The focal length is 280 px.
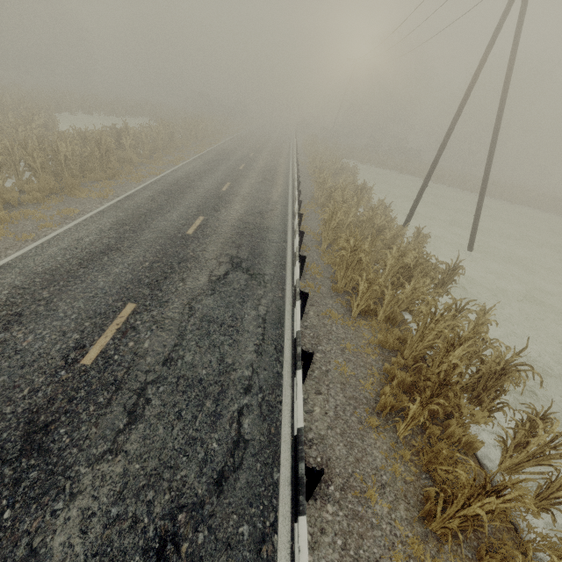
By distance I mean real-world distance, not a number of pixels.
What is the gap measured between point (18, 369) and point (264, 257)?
6.62 meters

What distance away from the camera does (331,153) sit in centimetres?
3017

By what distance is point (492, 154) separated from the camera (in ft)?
42.9

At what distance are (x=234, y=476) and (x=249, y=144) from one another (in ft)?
104

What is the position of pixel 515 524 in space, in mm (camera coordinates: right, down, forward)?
(3787, 3943, 4547)

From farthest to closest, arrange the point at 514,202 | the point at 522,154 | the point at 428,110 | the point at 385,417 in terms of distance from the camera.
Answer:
the point at 428,110 → the point at 522,154 → the point at 514,202 → the point at 385,417

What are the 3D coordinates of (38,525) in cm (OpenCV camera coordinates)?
(-273, 275, 316)

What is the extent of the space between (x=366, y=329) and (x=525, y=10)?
13.8 meters

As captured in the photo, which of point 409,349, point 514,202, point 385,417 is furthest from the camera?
point 514,202

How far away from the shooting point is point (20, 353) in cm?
489

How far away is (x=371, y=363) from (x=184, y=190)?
11.7 meters

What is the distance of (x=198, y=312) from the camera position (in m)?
6.61

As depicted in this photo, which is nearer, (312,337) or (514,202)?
(312,337)

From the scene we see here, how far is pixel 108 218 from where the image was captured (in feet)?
32.6

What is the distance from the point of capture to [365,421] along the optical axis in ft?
16.9

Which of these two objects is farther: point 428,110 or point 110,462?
point 428,110

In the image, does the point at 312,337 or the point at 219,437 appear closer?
the point at 219,437

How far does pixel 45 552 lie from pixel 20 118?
64.8 feet

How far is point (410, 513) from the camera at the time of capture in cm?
418

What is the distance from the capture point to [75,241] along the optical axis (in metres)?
8.27

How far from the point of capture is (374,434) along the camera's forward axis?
199 inches
